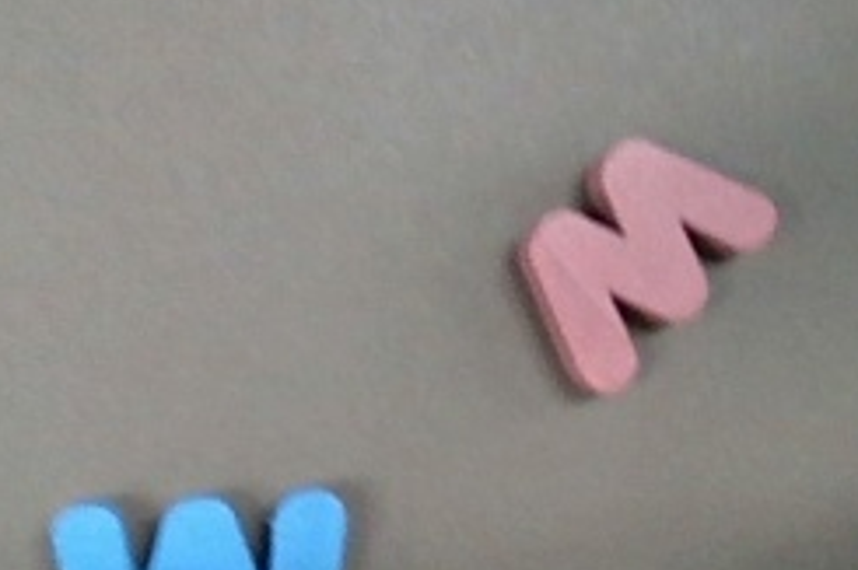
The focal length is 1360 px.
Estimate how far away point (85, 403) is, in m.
0.19
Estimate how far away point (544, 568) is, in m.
0.19
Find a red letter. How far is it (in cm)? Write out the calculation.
Pixel: (642, 260)
Opposite edges: (548, 340), (712, 168)
Size in the image = √((712 - 548)² + (340 - 168)²) = 238 px
Real size ≈ 3.3 cm
Depth = focal length × real size / size in the image = 1360 × 3.3 / 238 = 18.9 cm
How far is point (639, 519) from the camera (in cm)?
19.1
